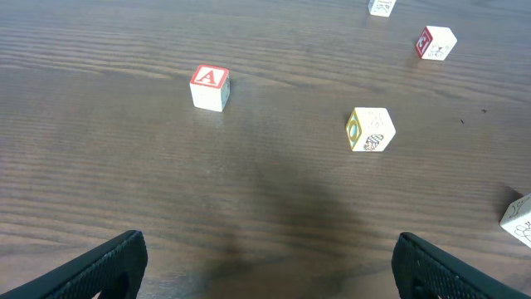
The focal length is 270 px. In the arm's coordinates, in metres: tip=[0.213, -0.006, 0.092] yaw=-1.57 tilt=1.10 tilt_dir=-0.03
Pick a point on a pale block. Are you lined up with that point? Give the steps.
Pale block: at (371, 131)
Going straight down, the gripper lands at: (254, 293)
Offset right in the image ≈ 0.093 m
Offset up in the image ≈ 0.121 m
Image right, in the arm's axes = (cos(yaw), sin(yaw)) = (cos(-1.57), sin(-1.57)) = (0.001, -1.000)
Image up, in the arm's axes = (-sin(yaw), cos(yaw)) = (1.000, 0.001)
Move = offset right * image right + offset up * image up = 0.093 * (0.001, -1.000) + 0.121 * (1.000, 0.001) = (0.121, -0.093) m
New position = tip + move = (0.213, -0.006) + (0.121, -0.093) = (0.334, -0.099) m
Length of the move = sqrt(0.121^2 + (-0.093)^2) = 0.153 m
Lined up (within 0.02 m)? 0.153 >= 0.02, so no
